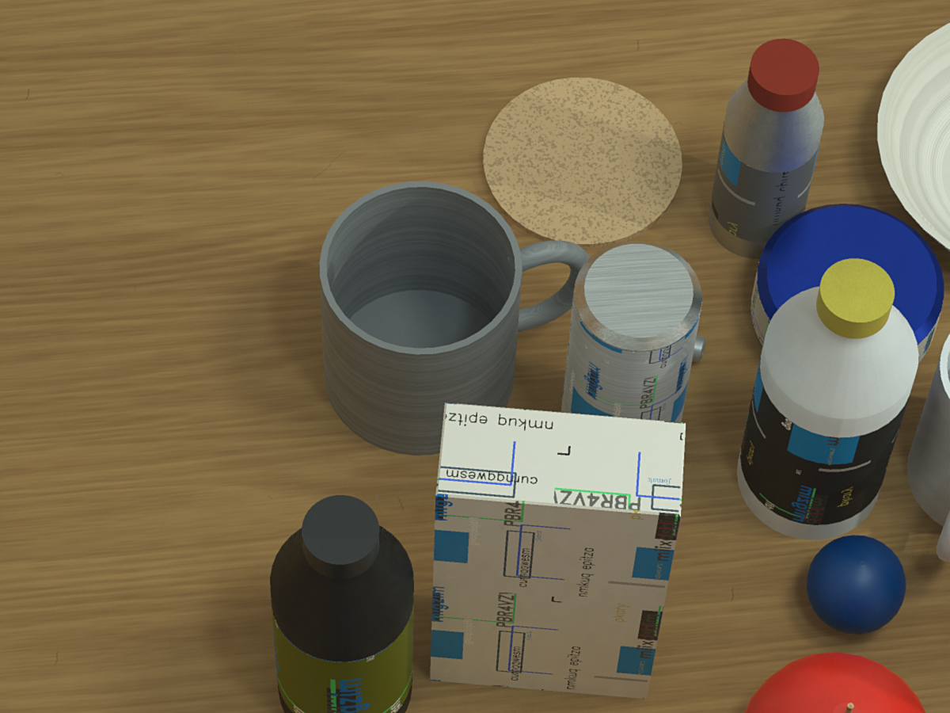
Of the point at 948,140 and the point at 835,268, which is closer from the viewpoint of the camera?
the point at 835,268

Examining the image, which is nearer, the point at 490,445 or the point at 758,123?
the point at 490,445

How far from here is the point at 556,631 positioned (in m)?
1.247

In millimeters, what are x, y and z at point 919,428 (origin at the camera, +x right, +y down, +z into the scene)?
(195, 31, 1328)

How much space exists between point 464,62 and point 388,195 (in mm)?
164

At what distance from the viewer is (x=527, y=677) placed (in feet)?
4.233

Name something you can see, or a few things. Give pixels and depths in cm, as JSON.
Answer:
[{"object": "coaster", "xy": [582, 162], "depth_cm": 143.1}, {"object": "box", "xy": [552, 548], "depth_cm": 118.1}]

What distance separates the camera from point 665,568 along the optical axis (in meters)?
1.188

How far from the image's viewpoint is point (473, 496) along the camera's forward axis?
1149mm

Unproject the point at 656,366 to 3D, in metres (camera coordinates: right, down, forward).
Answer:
(0.075, 0.004, 1.249)

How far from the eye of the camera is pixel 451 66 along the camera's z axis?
146.2cm

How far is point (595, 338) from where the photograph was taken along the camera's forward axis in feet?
4.070

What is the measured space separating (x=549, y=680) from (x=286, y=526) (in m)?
0.139

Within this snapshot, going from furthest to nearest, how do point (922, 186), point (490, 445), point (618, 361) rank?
point (922, 186)
point (618, 361)
point (490, 445)

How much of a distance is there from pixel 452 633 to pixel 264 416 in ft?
0.533

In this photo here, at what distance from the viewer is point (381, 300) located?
1.391 meters

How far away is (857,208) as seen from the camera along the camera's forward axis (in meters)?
1.385

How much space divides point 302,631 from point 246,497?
0.158 m
